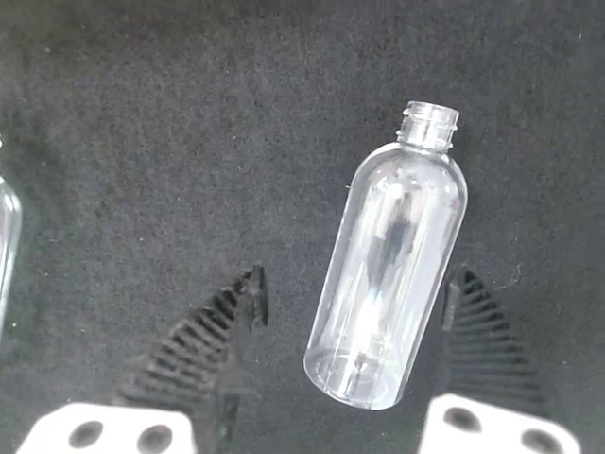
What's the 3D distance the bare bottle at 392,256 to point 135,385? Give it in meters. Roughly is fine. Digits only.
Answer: 0.09
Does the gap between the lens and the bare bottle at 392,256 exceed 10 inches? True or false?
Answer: False.
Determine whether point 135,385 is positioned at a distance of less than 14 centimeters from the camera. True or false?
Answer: True.
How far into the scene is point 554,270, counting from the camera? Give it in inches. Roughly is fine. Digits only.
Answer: 7
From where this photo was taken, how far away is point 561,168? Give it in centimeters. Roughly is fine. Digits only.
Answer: 17
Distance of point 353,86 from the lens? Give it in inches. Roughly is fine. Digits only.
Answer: 6
